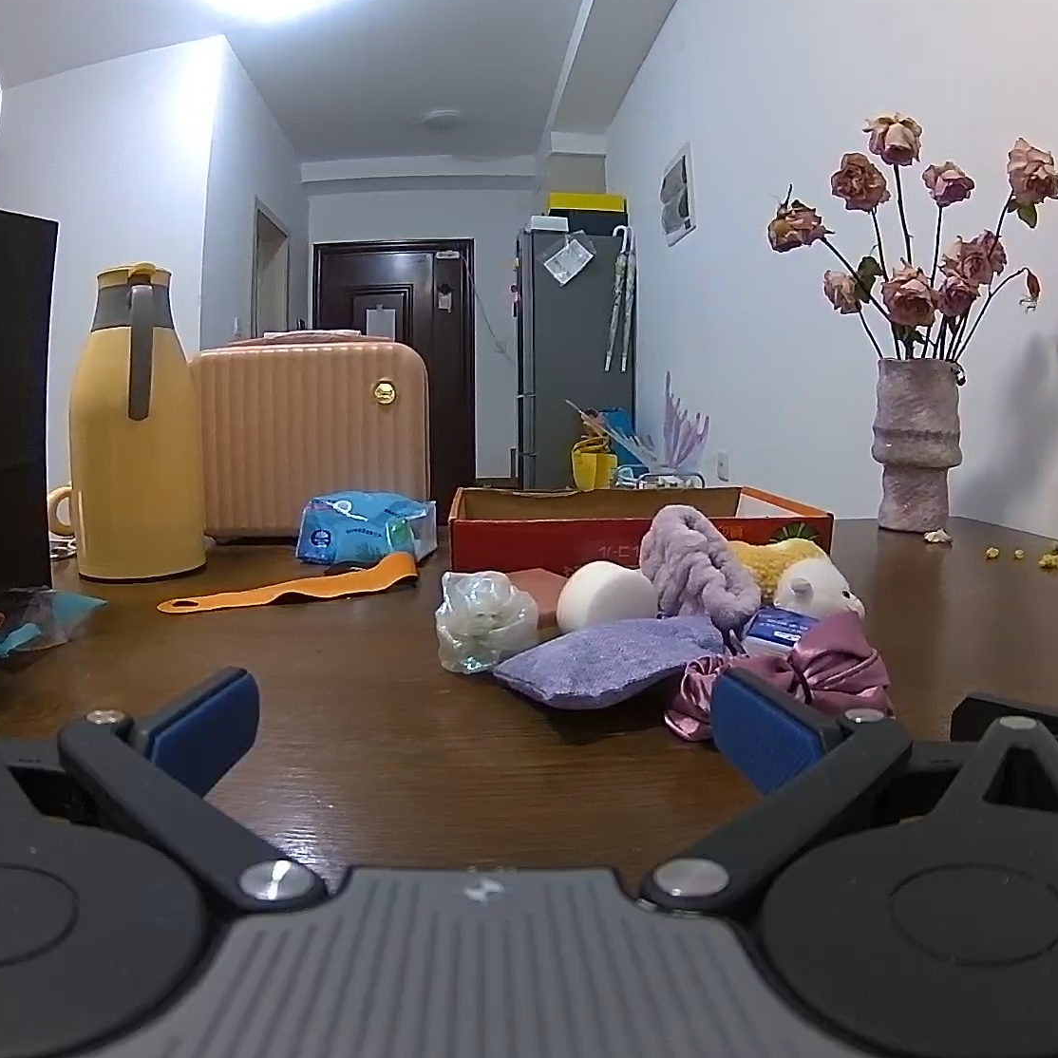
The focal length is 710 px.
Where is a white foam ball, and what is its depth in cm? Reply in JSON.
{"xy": [605, 594], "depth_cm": 42.7}
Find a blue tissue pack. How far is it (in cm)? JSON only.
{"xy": [363, 527], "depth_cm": 71.4}
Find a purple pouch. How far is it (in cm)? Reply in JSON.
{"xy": [605, 660], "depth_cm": 35.0}
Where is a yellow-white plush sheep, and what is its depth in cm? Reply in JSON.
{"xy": [814, 584], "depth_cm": 45.2}
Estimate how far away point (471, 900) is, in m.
0.057
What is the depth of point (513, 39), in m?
2.927
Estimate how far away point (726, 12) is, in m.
1.805
